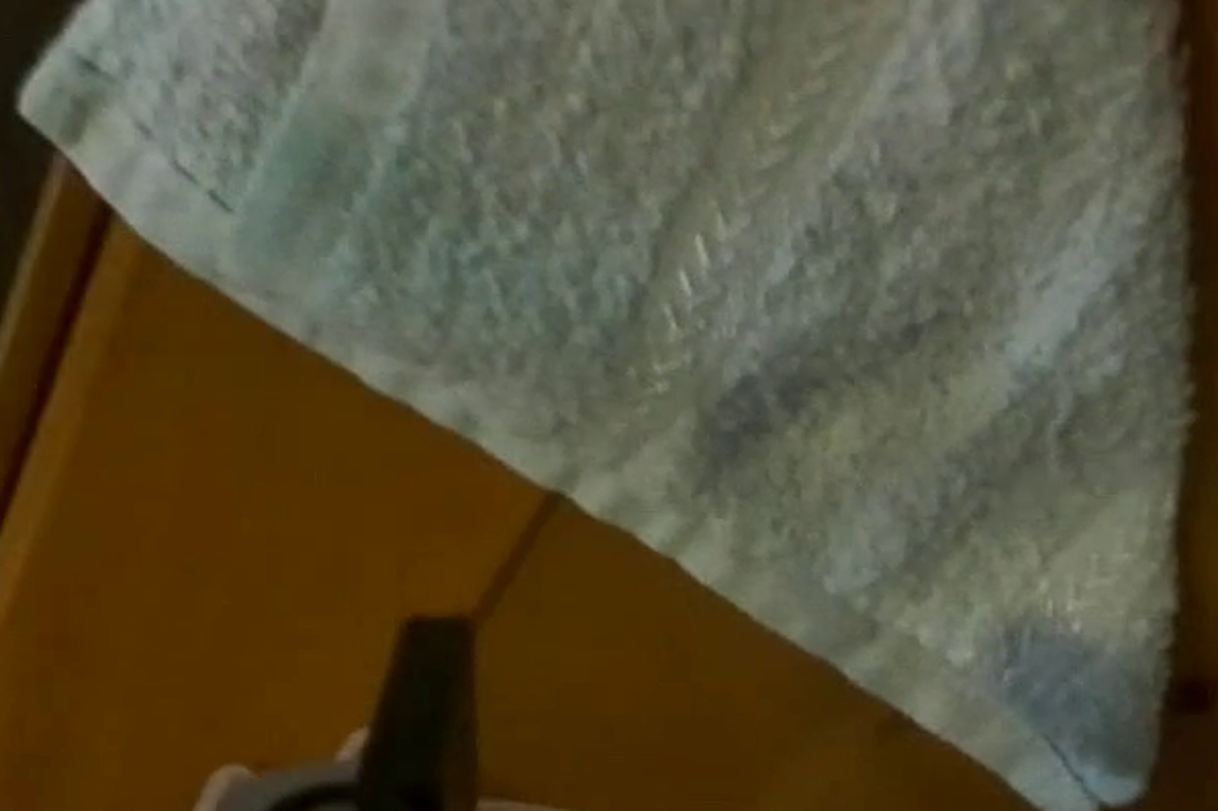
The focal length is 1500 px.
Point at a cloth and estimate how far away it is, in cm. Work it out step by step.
Position in the image: (716, 182)
Endpoints: (201, 279), (1188, 279)
Apparent size = 1188 − 201 = 987 px
True size ≈ 15.6 cm
Depth = focal length × true size / apparent size = 1500 × 15.6 / 987 = 23.7 cm
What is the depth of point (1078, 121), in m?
0.22
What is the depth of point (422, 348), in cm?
24.1
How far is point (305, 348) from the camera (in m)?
0.26
